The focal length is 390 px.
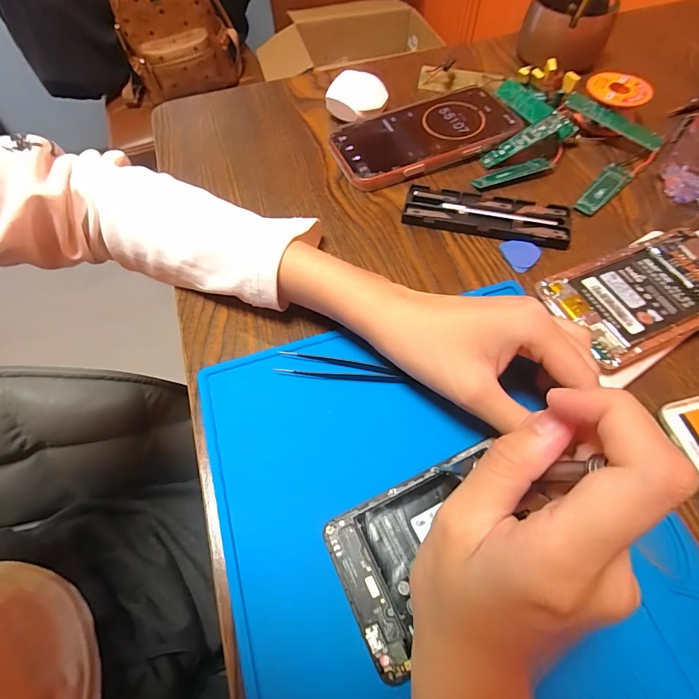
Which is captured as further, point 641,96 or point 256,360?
point 641,96

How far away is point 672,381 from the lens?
0.245m

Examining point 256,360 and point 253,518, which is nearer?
point 253,518

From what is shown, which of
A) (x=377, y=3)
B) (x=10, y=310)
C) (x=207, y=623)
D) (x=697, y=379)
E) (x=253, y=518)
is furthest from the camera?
(x=10, y=310)

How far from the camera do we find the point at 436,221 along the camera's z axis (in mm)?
311

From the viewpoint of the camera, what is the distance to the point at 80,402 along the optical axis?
437mm

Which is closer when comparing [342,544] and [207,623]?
[342,544]

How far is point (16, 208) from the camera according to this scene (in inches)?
8.93

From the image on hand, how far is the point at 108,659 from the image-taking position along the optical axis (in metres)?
0.346

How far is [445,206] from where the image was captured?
1.032ft

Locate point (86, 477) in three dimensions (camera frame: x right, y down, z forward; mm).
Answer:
(-316, 153, 472)

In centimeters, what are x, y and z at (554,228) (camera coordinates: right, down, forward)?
(15.6, -9.2, 30.0)

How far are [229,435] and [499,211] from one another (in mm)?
261

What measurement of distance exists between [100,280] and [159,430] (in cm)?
103.6

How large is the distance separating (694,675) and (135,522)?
0.472 meters

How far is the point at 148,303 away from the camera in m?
1.340

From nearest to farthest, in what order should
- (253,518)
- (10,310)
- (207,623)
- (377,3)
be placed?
(253,518), (207,623), (377,3), (10,310)

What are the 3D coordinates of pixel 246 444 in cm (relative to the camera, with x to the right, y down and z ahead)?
(-6.2, 5.7, 23.8)

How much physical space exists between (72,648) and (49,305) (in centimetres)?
122.9

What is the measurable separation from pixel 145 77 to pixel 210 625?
1.089 metres

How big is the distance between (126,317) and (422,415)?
1354mm

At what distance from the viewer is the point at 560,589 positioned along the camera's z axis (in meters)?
0.105

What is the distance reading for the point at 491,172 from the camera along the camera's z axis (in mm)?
346
